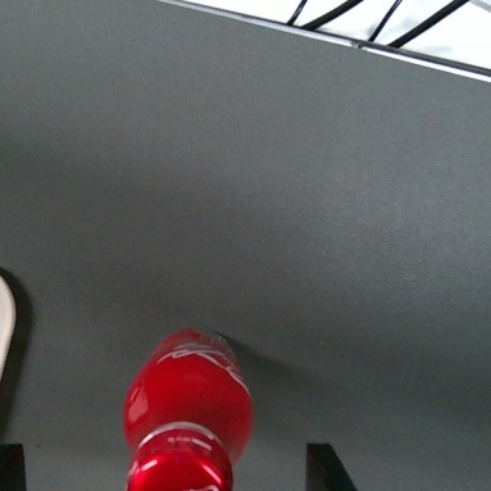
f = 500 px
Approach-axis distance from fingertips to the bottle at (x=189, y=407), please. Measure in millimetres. about 10mm
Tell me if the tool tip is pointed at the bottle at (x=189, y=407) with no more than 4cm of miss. yes
